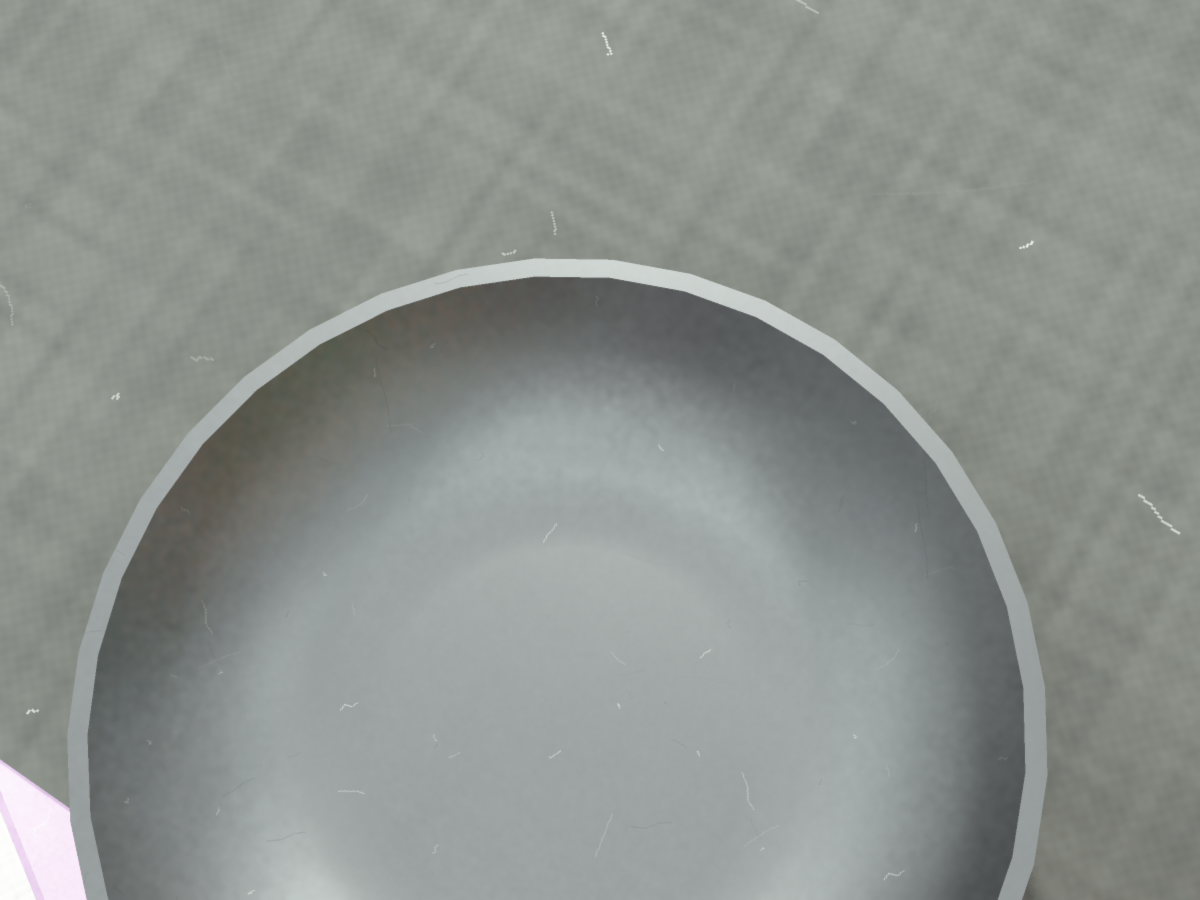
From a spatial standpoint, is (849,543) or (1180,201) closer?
(849,543)

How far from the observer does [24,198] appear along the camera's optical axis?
0.301 meters

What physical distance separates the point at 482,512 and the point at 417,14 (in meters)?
0.096

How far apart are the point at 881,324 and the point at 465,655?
0.290 ft

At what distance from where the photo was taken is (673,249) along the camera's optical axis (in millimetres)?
289

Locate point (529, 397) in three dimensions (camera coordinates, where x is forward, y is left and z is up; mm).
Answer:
(271, 11, 8)

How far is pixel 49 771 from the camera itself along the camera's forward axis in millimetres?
271

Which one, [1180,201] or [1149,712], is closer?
[1149,712]

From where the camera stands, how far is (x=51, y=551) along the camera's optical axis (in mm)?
281

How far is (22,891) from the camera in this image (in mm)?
1194

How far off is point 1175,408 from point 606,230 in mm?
99

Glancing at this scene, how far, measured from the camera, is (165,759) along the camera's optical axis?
25.3 cm

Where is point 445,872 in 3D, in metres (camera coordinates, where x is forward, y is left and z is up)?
(0.258, 0.024, -0.065)

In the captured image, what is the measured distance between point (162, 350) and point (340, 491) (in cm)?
4.6

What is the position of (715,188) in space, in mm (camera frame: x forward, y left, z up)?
(292, -20, 45)

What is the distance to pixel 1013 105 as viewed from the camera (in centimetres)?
29.2

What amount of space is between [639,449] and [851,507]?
3.6cm

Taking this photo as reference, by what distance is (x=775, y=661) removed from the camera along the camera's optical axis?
0.263 m

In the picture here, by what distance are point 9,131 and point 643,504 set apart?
136 mm

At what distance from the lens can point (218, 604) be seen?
262 mm
